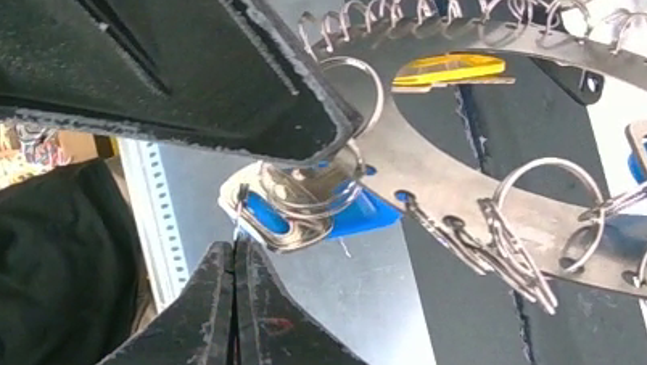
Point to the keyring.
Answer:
(589,216)

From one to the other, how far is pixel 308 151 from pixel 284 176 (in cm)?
1.5

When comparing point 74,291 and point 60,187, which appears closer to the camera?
point 74,291

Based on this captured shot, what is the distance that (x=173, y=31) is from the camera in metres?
0.133

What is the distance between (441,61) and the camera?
211 millimetres

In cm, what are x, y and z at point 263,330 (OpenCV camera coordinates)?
(-0.8, 2.0, 9.3)

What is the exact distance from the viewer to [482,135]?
33.7 cm

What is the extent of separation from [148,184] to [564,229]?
61.9 centimetres

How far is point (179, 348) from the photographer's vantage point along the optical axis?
8.4 cm

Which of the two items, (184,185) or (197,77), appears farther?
(184,185)

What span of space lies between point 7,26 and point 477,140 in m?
0.247

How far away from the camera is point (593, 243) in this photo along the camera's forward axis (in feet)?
0.449

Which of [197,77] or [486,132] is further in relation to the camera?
[486,132]

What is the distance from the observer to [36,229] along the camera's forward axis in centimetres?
95.7

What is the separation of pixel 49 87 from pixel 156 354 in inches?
2.99

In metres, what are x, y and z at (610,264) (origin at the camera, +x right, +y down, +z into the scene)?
(0.053, 0.015, 0.138)

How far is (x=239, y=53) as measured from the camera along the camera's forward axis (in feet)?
0.440

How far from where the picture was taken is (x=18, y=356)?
0.906 meters
